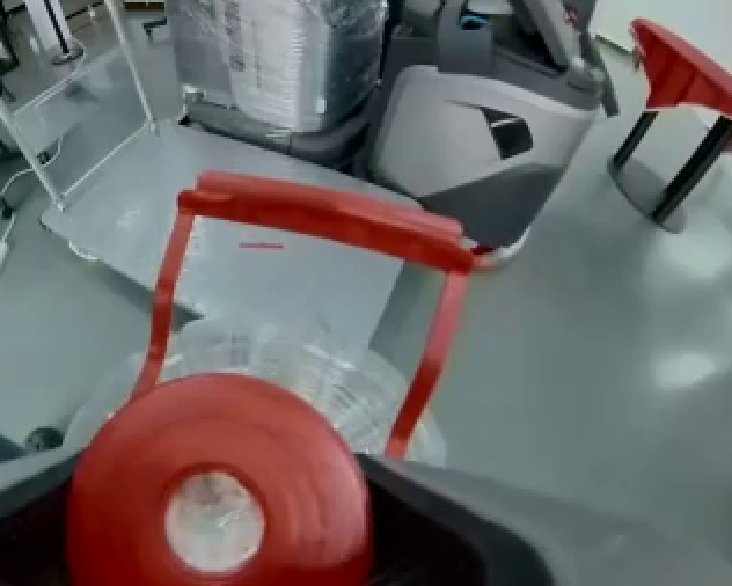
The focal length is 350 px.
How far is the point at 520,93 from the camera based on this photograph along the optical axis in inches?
30.69

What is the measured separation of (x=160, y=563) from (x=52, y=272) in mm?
1317

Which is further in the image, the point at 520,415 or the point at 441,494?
the point at 520,415

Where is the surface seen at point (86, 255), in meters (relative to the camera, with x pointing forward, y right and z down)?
(0.938, -0.937, -0.128)

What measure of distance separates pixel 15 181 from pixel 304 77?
1.45m

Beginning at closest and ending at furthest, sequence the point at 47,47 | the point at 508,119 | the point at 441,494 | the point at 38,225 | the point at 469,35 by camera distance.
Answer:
the point at 441,494 < the point at 469,35 < the point at 508,119 < the point at 38,225 < the point at 47,47

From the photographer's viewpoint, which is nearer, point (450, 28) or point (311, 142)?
point (450, 28)

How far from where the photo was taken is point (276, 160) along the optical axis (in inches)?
43.28

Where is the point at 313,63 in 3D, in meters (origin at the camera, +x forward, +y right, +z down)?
(0.954, -0.110, -0.688)

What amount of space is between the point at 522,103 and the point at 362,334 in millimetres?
649

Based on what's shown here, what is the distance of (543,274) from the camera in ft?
4.44

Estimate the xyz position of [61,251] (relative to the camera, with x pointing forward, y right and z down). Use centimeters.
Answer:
(93.2, -107.2, -15.2)

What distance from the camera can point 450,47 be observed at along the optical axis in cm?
75.4

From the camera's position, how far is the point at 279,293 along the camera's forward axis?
2.759ft

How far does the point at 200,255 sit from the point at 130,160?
53.9cm

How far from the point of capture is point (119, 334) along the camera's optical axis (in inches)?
33.51

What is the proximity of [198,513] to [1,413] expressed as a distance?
1159mm

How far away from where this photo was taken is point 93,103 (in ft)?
2.51

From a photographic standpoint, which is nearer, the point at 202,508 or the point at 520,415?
the point at 202,508

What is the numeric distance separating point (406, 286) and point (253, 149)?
687mm

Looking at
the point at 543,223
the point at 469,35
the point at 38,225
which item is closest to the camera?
the point at 469,35

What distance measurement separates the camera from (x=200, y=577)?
0.06 metres

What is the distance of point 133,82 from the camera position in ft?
2.92
